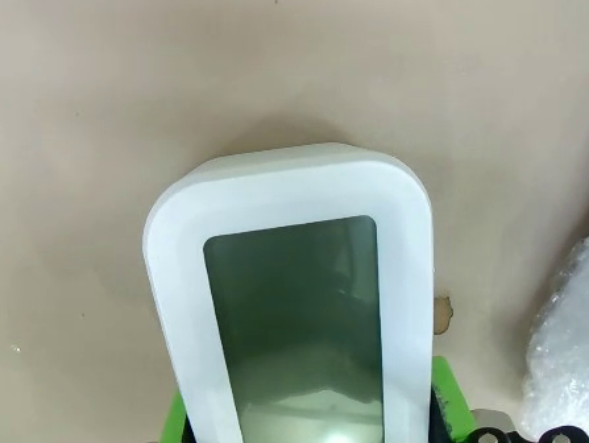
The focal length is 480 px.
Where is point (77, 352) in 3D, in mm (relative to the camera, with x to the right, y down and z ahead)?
(-81, 48, 160)

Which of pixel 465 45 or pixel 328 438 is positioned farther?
pixel 465 45

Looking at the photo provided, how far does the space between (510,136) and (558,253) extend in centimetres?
5.2

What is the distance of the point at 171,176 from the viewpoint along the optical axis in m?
0.147

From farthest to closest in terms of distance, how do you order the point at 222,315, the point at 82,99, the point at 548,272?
the point at 548,272 → the point at 82,99 → the point at 222,315

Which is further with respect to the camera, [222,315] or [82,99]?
[82,99]

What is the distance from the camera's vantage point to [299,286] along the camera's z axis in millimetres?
106

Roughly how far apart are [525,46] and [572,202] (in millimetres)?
61

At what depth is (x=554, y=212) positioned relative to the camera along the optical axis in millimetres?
161

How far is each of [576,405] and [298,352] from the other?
0.320ft

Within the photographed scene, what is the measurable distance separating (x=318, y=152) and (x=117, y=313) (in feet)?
0.310

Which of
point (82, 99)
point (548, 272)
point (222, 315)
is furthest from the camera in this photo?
point (548, 272)

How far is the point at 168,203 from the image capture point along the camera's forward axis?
99 mm

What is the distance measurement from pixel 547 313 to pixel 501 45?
3.83 inches

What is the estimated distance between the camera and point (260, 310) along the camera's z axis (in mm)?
107

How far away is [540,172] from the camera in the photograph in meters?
0.156

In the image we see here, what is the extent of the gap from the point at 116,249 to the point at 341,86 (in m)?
0.090

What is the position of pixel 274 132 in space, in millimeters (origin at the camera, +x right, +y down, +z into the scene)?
(-6, -28, 146)

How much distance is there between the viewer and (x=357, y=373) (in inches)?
4.46

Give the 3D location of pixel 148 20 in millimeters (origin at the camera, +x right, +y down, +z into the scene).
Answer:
(-44, -62, 133)

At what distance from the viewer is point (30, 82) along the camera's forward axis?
0.439ft

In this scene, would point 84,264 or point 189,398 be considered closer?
point 189,398

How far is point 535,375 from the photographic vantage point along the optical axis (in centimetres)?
15.1
